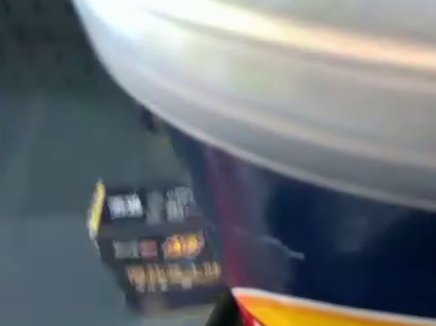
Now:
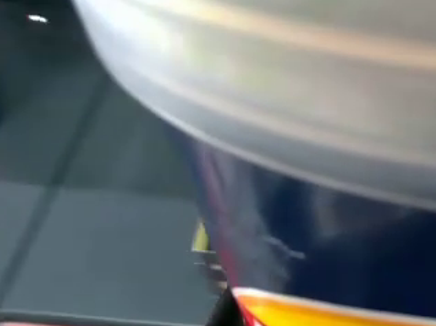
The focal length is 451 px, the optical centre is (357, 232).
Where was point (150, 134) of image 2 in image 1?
[35, 158]
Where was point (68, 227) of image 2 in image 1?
out of view
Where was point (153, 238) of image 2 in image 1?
[49, 258]
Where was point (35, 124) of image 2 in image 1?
out of view
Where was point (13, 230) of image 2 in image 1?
out of view
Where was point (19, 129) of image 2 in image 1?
out of view
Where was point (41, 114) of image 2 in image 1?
out of view
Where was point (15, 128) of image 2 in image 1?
out of view
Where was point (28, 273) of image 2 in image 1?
out of view
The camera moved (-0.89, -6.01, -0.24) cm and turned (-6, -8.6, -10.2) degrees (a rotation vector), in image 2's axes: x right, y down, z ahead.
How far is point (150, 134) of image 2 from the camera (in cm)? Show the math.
Match in image 1: (35, 158)
Lens distortion: small
With the camera's turn undone = (35, 158) rotated by (6, 8.6, 10.2) degrees = (141, 70)
Disparity in y = 70 - 134 = -64 px
Pixels from centre = 70 - 232 = -162 px
Depth = (focal length · move down - pixels from centre · move ahead) / disparity = (451 · (-6.01) - (-162) · (-0.24)) / (-64) = (-2710.51 - 38.88) / (-64) = -2749.39 / (-64) = 43.0 cm
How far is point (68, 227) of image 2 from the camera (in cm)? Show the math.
Match in image 1: out of view, so can't triangulate
Depth by eye ≈ 37.2 cm
